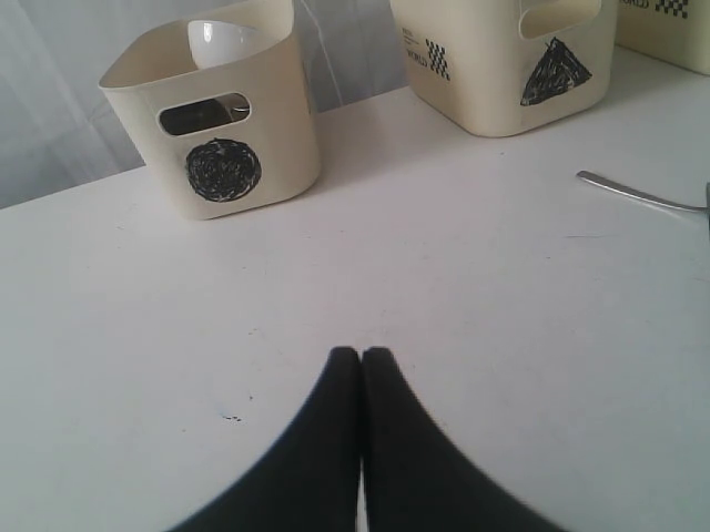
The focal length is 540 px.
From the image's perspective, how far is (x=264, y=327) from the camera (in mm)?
377

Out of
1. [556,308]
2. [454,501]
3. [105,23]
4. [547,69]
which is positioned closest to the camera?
[454,501]

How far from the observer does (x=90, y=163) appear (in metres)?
0.736

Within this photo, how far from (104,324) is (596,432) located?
349 mm

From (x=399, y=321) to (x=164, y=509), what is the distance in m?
0.166

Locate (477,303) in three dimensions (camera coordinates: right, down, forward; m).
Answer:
(0.079, 0.039, 0.349)

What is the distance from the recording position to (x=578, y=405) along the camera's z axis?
0.271m

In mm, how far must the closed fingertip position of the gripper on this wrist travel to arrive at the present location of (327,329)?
242

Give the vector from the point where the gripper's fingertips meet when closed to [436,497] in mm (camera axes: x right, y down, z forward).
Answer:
(8, -1, -54)

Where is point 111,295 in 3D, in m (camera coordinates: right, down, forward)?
(-0.202, 0.045, 0.459)

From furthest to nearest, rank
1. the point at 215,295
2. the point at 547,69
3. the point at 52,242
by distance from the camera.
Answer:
the point at 52,242, the point at 547,69, the point at 215,295

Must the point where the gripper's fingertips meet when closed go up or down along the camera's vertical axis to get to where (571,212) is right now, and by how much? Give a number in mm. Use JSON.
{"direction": "up", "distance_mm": 54}

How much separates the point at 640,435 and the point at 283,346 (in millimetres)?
206

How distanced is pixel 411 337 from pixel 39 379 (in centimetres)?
26.3

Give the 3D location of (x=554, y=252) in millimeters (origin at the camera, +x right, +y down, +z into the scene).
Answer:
(137, 7, 375)

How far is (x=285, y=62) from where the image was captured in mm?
455

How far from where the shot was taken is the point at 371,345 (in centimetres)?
33.9

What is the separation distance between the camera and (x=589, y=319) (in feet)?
1.038

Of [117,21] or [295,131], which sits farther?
[117,21]

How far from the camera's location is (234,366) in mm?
352

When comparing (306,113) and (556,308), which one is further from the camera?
(306,113)

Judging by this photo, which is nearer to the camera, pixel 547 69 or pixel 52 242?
pixel 547 69

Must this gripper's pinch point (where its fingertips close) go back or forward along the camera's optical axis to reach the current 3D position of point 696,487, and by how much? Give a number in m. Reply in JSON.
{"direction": "forward", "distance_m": 0.107}

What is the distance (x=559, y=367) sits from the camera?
293mm

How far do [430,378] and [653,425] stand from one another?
0.356 ft

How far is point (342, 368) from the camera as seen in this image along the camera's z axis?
104 mm

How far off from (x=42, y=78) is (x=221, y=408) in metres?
0.546
